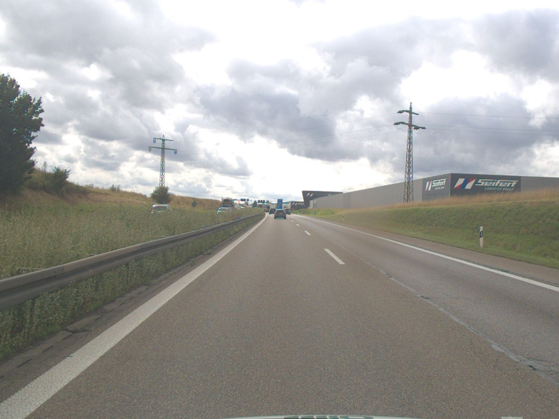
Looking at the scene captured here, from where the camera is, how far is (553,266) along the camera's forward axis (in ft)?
54.6

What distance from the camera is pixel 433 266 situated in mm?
15264

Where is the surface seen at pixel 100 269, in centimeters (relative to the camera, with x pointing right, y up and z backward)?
(-275, -87, -876)

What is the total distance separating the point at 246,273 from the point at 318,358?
7677mm

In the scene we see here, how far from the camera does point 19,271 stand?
6.54m

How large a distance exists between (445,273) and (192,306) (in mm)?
7212

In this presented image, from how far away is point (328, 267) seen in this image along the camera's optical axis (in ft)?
48.4

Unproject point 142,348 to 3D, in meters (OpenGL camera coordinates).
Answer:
(-1.51, -1.46, -6.28)

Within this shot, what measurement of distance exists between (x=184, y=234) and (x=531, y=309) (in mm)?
9973

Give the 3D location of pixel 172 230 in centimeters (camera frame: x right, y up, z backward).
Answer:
(-314, -60, -1661)

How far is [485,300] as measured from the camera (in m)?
9.62

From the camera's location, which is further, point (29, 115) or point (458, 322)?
point (29, 115)

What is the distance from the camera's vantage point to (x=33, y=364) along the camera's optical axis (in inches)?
224

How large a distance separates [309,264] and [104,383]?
36.1ft

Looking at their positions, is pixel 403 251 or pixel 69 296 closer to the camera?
pixel 69 296

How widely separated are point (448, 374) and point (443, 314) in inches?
123

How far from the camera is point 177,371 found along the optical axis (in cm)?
543

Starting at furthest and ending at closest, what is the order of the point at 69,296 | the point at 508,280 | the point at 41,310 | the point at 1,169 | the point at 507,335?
the point at 1,169 > the point at 508,280 > the point at 69,296 > the point at 507,335 > the point at 41,310

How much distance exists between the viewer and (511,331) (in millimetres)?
7167

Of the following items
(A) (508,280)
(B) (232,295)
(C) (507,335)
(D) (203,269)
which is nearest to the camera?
(C) (507,335)

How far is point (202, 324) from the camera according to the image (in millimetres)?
7493

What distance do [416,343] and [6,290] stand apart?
4430mm

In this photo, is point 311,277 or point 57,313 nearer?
point 57,313
